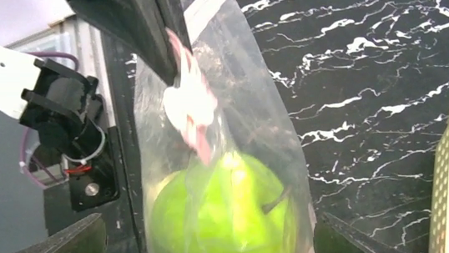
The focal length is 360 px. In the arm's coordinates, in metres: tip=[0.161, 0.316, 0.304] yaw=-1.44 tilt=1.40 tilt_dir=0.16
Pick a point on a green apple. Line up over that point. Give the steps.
Green apple: pixel (222, 237)
Spot straight below the gripper: (220, 241)
Gap right in the picture ~ 0.001 m
Gap up in the picture ~ 0.001 m
Picture right, in the arm's axes = (cos(yaw), sin(yaw)) = (cos(-1.44), sin(-1.44)) = (0.130, -0.991)
Picture up, in the arm's axes = (-sin(yaw), cos(yaw)) = (0.991, 0.130)
Move = gap right * picture right + gap up * picture up = 0.001 * (0.130, -0.991) + 0.001 * (0.991, 0.130) = (0.001, -0.001) m
Target = tip + move = (0.161, 0.316) + (0.001, -0.001) = (0.162, 0.315) m
Distance to move = sqrt(0.001**2 + (-0.001)**2) = 0.001 m
Lined up before the move (within 0.02 m)? 0.001 < 0.02, so yes
